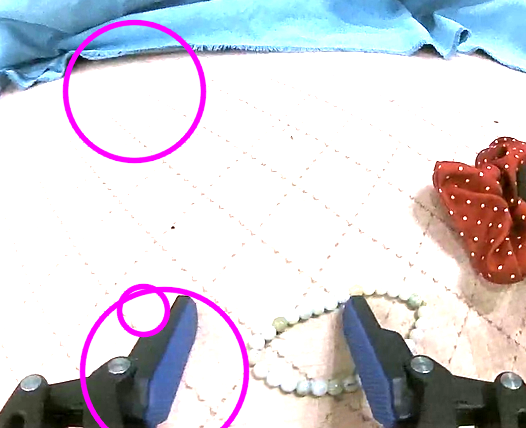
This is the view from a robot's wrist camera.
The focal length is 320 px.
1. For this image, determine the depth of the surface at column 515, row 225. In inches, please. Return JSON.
{"answer_in": 4}
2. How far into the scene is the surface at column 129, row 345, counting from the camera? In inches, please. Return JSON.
{"answer_in": 4}
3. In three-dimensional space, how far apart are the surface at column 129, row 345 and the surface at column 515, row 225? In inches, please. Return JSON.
{"answer_in": 7}
